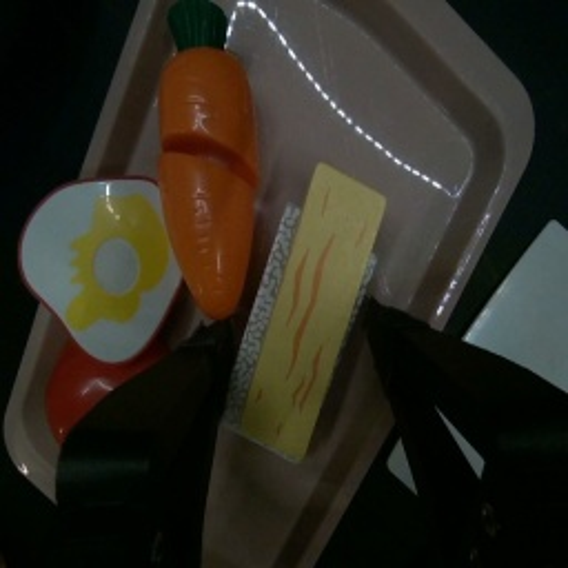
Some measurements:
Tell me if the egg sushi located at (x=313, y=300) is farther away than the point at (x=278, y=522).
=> no
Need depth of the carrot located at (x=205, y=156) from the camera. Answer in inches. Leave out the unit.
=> 4.3
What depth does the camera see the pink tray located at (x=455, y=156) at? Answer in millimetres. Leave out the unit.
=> 141
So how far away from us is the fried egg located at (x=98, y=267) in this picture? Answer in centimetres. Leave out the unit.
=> 12.3
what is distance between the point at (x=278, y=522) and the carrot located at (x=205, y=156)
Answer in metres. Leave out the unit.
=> 0.128
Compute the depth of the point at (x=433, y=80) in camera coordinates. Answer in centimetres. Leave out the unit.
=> 13.5
